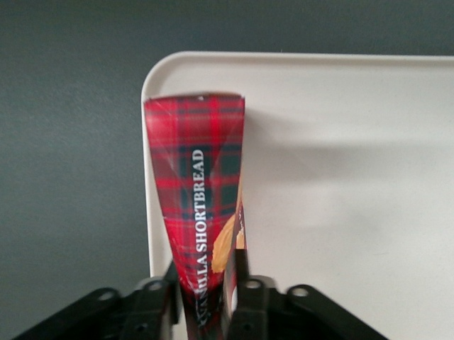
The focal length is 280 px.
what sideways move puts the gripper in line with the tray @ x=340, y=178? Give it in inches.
Right 4.1 inches.
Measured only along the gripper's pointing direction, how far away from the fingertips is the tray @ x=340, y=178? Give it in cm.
6.5 centimetres.
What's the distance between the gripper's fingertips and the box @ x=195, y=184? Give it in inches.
3.1 inches.
